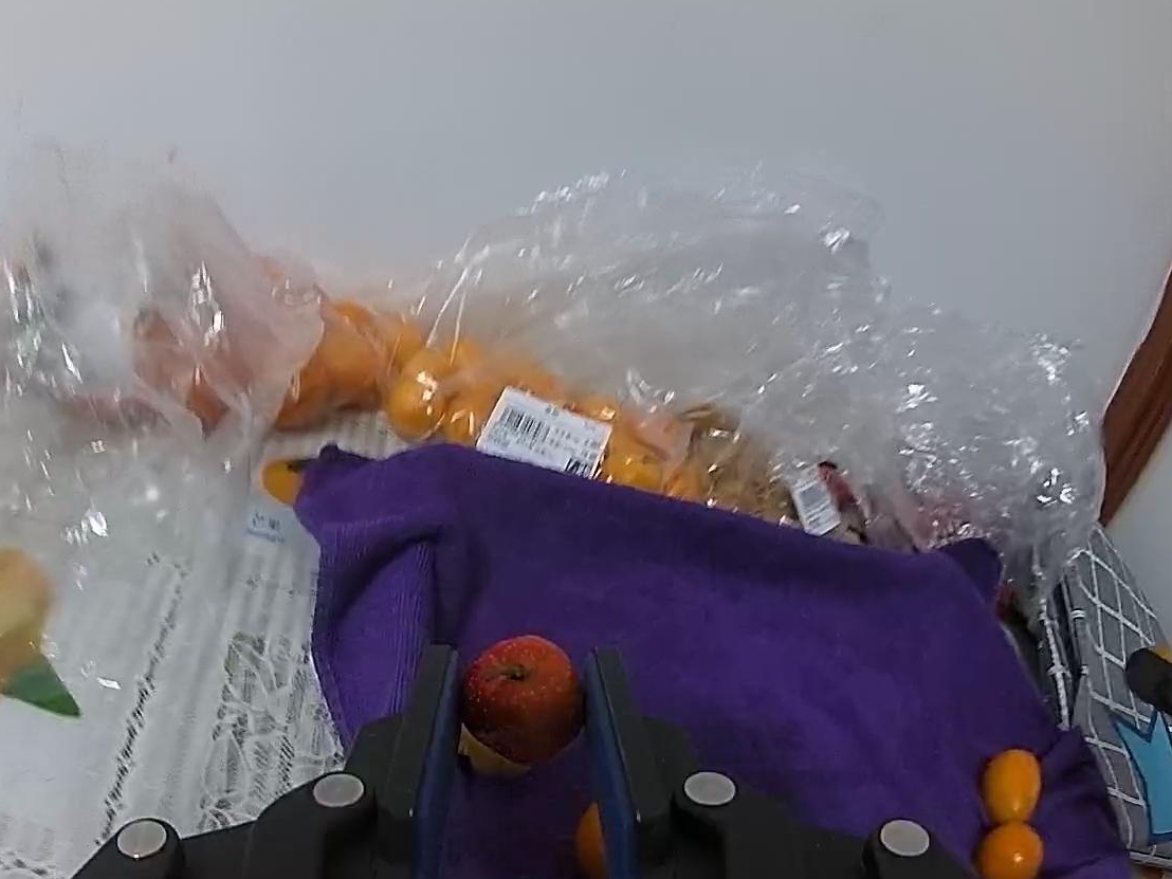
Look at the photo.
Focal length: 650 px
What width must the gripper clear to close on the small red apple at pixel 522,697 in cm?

2.3

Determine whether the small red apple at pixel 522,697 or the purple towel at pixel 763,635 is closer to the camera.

small red apple

